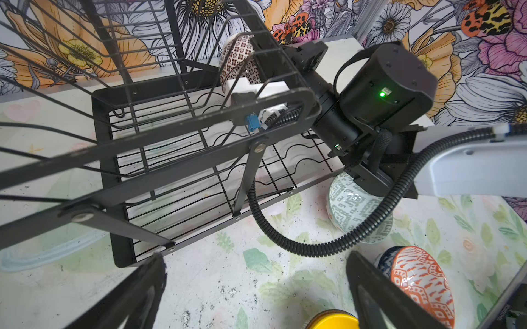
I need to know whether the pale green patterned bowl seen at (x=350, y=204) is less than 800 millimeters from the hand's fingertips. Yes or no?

yes

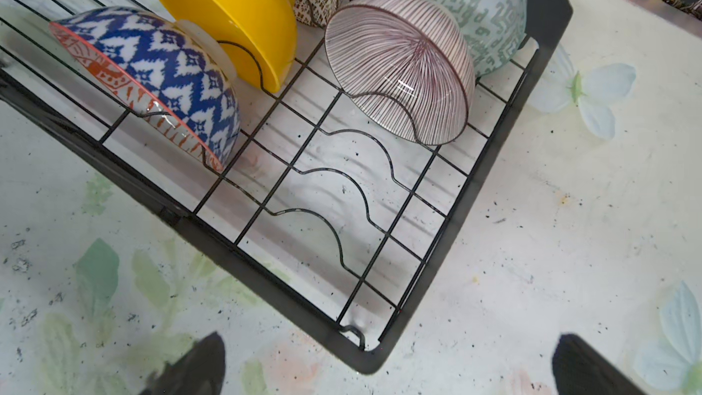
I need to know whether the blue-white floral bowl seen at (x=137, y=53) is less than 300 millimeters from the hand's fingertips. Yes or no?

yes

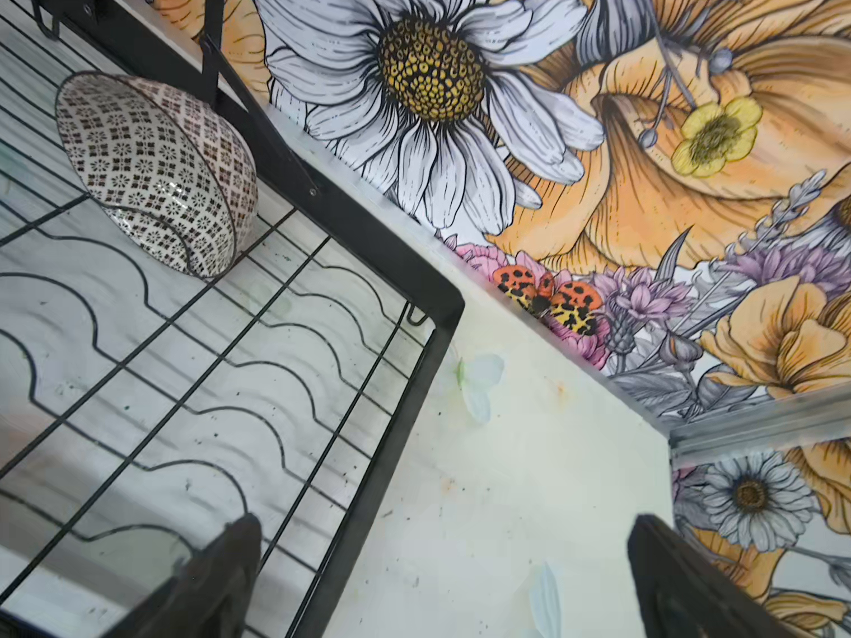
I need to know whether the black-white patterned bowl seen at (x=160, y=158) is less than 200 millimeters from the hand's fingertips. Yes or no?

no

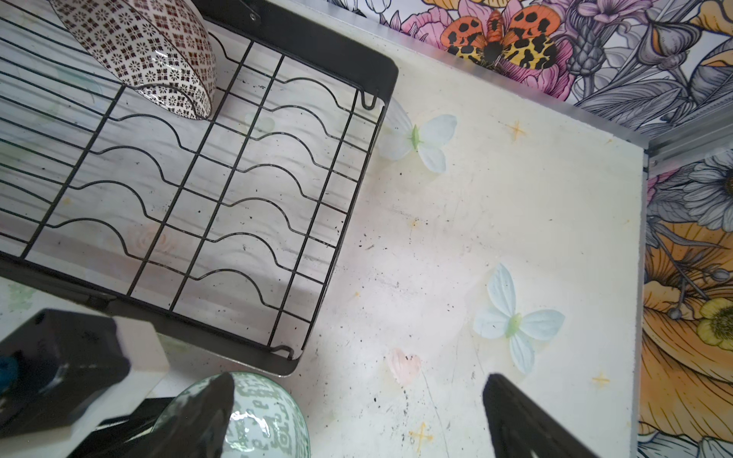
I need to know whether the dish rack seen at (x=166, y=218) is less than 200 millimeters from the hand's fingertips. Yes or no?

no

